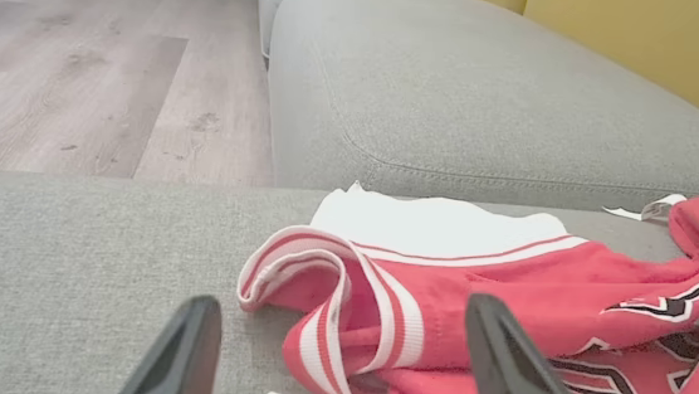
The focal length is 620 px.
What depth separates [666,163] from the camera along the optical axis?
0.620 m

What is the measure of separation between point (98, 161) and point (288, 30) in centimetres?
45.7

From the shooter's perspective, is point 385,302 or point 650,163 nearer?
point 385,302

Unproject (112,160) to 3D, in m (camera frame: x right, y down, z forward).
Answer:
(-0.476, -0.072, 1.238)

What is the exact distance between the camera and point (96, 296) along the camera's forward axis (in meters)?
0.244

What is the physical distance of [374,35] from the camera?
90.5 cm

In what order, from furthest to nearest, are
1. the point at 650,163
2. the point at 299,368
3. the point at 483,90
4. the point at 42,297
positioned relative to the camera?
the point at 483,90
the point at 650,163
the point at 42,297
the point at 299,368

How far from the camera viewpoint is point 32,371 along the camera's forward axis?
0.201 metres

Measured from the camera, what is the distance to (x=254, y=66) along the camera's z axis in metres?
2.035

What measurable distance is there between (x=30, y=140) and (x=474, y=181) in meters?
1.052

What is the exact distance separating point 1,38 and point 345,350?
6.825 ft

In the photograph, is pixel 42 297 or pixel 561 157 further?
pixel 561 157

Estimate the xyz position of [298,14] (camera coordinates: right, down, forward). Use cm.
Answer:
(-9.5, -33.4, 117.7)

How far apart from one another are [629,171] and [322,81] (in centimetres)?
36.5

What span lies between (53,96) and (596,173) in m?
1.354

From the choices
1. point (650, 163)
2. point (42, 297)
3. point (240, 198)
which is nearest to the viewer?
point (42, 297)

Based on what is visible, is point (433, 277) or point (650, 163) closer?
point (433, 277)

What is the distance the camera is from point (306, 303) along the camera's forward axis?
0.795 feet

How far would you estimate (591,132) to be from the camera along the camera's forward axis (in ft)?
2.093

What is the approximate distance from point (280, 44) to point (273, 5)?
57.9 centimetres

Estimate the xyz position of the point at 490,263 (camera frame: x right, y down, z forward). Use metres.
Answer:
(0.066, 0.032, 0.289)

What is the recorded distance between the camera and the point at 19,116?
1.384 m

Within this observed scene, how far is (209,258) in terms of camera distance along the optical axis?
28.3 cm
